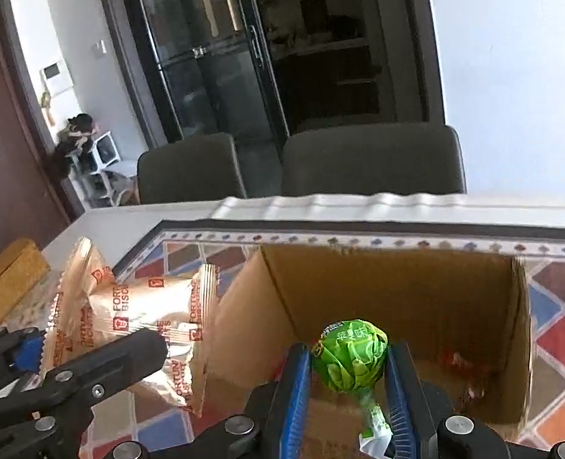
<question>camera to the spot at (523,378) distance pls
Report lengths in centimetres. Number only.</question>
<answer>17</answer>
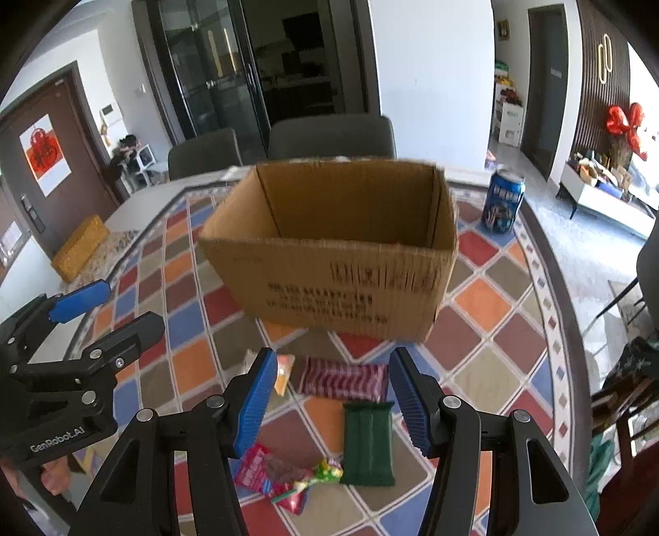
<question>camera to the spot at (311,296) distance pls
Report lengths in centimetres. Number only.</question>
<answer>24</answer>
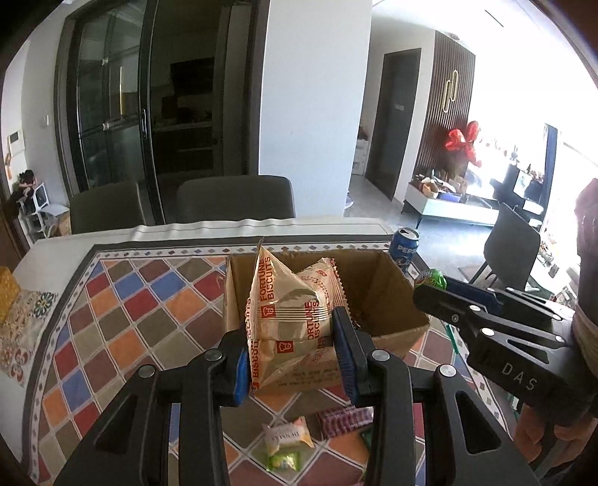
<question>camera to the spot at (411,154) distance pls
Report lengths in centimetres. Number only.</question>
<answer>221</answer>
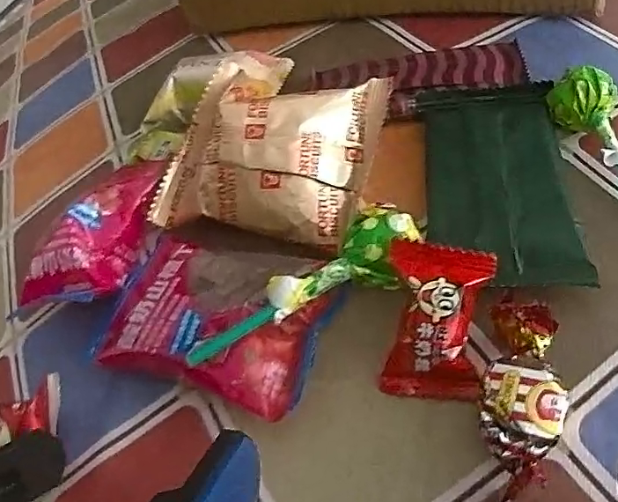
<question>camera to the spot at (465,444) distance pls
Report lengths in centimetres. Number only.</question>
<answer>13</answer>
